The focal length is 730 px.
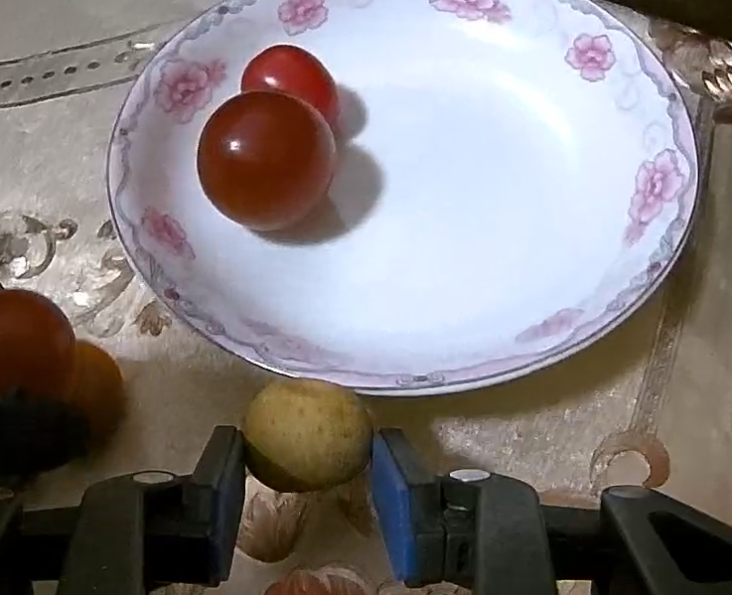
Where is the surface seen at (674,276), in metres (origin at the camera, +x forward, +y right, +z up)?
(0.221, 0.099, 0.006)

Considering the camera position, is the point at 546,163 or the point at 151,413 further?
the point at 546,163

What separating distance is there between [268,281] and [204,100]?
7.6 cm

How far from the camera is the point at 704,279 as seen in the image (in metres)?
0.219

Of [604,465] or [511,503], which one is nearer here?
[511,503]

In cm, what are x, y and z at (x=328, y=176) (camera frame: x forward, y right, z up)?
(21.1, -1.1, 3.5)

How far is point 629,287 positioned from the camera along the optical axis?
0.600ft

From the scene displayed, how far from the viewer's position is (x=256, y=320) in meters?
0.202

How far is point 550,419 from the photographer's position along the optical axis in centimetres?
19.9

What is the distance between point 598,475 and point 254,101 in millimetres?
141

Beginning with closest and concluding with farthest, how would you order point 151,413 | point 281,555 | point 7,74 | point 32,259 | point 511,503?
point 511,503 → point 281,555 → point 151,413 → point 32,259 → point 7,74

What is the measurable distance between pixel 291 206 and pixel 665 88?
127mm

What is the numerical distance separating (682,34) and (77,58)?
25.6 centimetres

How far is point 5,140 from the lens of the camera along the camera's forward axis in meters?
0.266

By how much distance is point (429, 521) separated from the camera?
103mm

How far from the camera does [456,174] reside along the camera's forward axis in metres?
0.239

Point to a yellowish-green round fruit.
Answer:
(307,432)

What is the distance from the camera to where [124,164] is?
21.5cm
